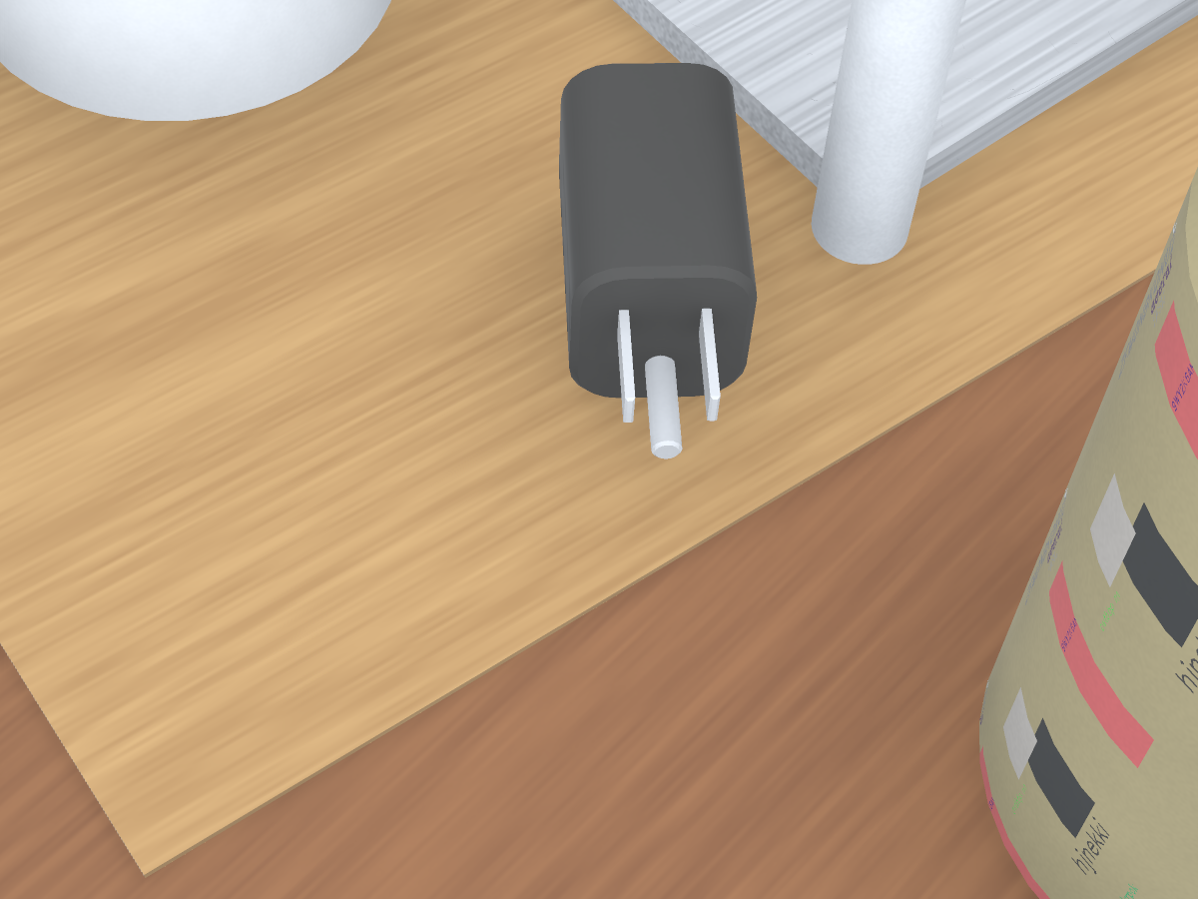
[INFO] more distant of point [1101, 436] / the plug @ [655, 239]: plug @ [655, 239]
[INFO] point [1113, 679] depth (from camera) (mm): 245
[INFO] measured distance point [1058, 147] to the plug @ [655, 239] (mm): 97
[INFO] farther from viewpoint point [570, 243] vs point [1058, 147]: point [1058, 147]
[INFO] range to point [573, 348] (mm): 328
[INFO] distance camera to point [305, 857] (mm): 295
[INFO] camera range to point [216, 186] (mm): 362
